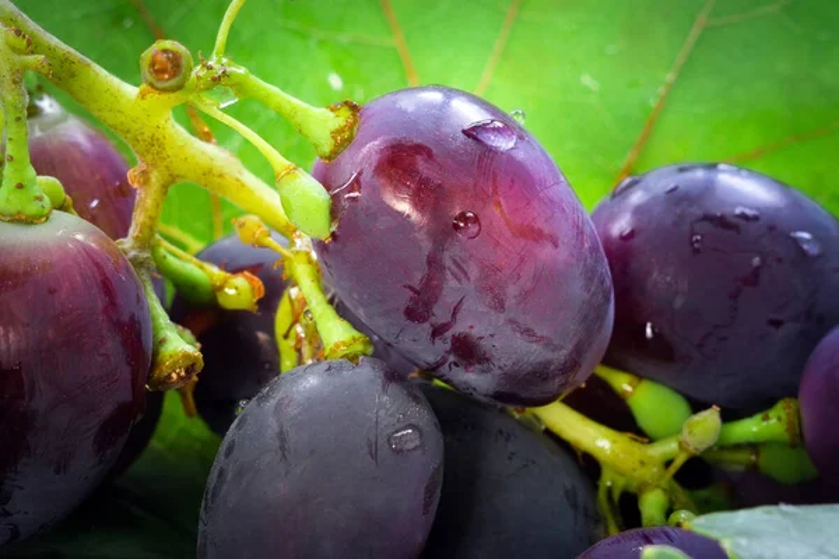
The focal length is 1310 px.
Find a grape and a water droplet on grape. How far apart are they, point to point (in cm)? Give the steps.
Grape: pixel (467, 246), depth ≈ 8.4 cm
Water droplet on grape: pixel (491, 134), depth ≈ 8.8 cm
Offset across the image ≈ 0.8 cm
Depth offset = 8.8 - 8.4 = 0.4 cm
Straight-line distance = √(offset across the image² + depth offset²) = √(0.8² + 0.4²) = 0.9 cm
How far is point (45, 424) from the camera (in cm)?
8.4
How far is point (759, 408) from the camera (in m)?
0.107
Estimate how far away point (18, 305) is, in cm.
8.3
